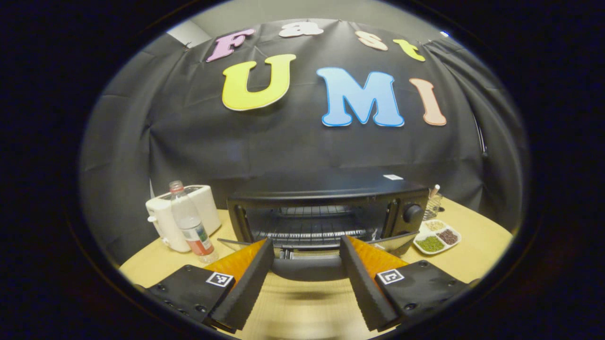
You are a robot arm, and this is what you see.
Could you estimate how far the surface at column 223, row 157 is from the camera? Somewhere near 54.8 centimetres.
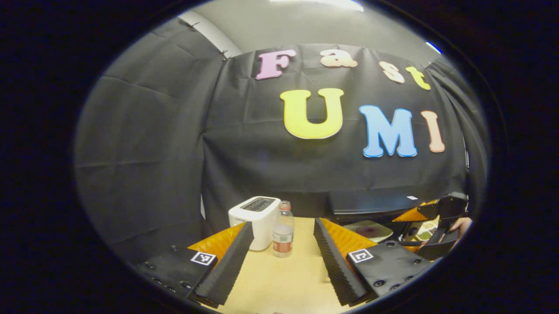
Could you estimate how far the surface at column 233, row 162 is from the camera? Somewhere near 76.8 centimetres.
